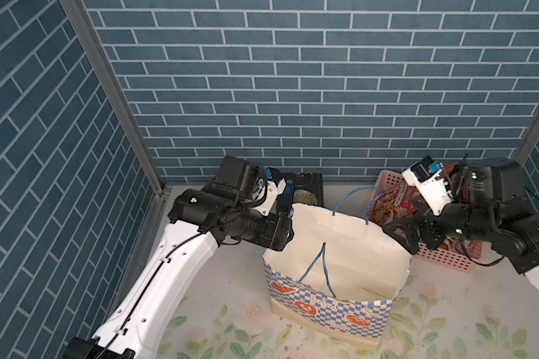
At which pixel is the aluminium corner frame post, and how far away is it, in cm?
(104, 58), 92.0 cm
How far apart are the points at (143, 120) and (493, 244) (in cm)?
100.3
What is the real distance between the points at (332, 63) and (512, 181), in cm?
61.2
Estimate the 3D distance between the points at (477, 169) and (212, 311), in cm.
73.3
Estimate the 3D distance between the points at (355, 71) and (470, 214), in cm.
57.2
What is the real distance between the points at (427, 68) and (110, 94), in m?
0.853
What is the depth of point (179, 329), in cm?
91.4
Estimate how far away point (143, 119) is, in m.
1.077
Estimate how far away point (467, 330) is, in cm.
91.8
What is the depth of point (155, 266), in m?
0.465
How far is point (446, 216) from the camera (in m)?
0.594
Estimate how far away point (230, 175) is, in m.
0.577
